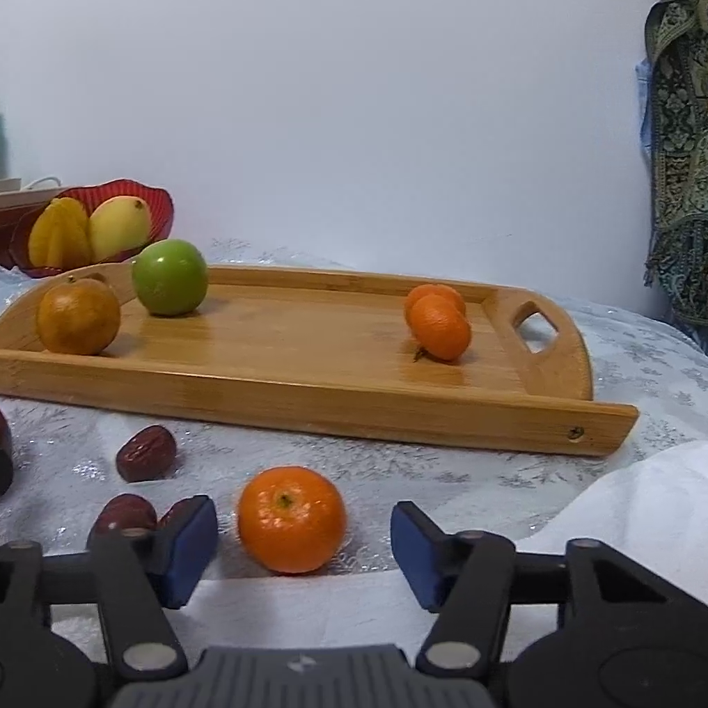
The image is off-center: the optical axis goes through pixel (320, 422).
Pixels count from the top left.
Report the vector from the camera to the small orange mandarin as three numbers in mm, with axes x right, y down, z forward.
(-4, 43, 157)

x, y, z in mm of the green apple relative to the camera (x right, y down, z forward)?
(-98, -75, 362)

